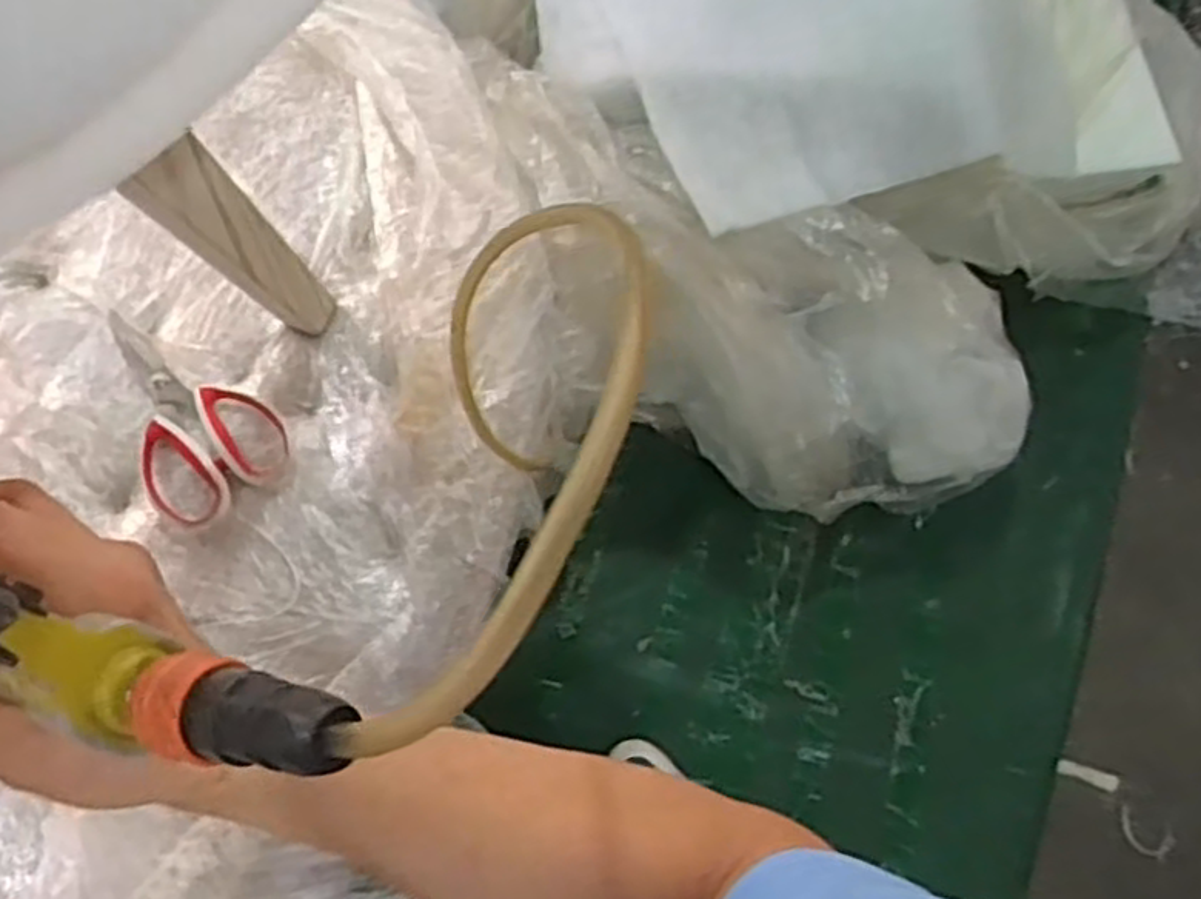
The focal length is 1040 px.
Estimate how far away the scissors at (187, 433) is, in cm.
71.9
